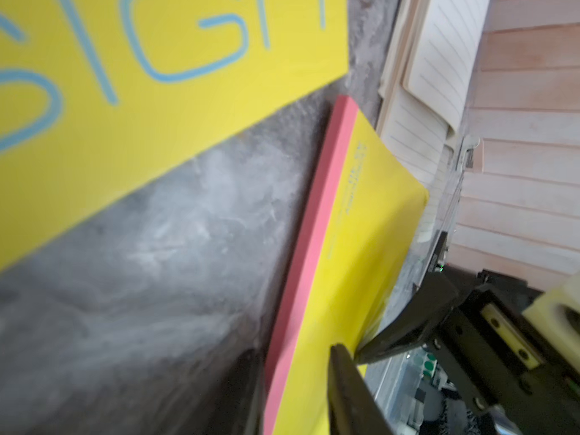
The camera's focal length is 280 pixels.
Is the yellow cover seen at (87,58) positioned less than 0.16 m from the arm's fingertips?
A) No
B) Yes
B

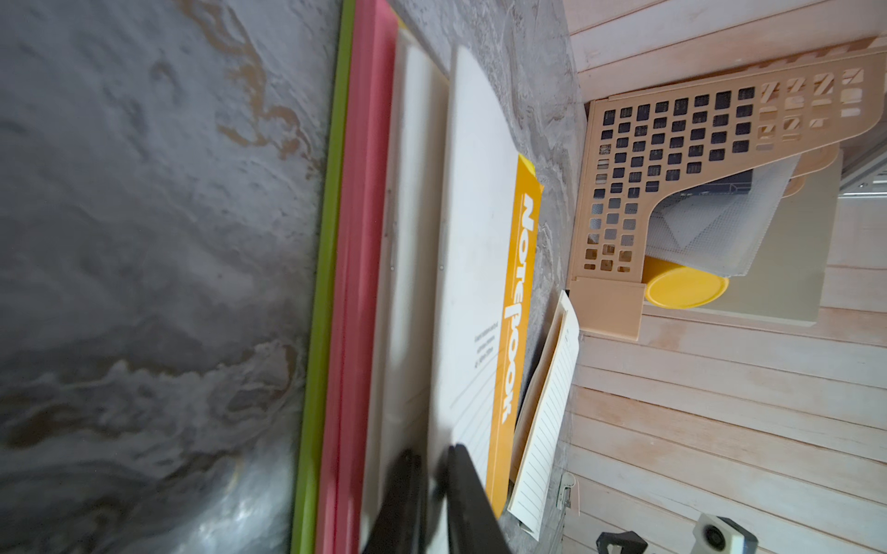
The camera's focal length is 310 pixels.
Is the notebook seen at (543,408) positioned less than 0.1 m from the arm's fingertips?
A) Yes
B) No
B

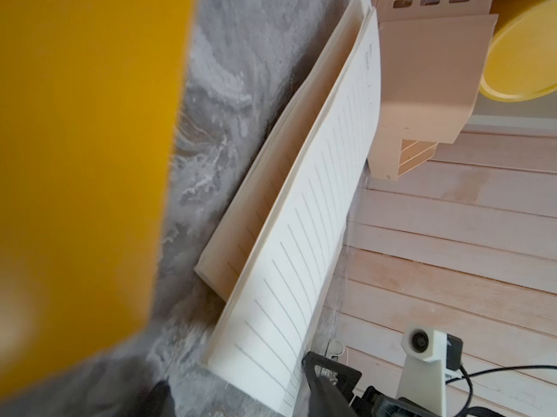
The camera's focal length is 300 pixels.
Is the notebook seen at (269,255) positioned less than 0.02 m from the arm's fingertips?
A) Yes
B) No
B

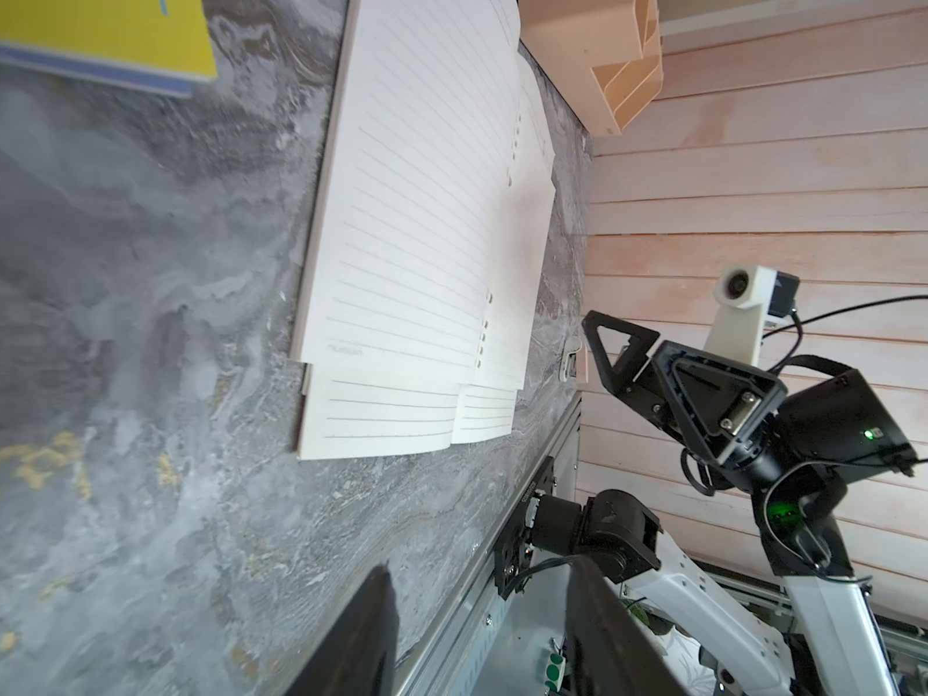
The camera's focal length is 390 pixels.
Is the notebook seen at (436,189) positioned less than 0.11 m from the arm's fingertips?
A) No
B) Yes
A

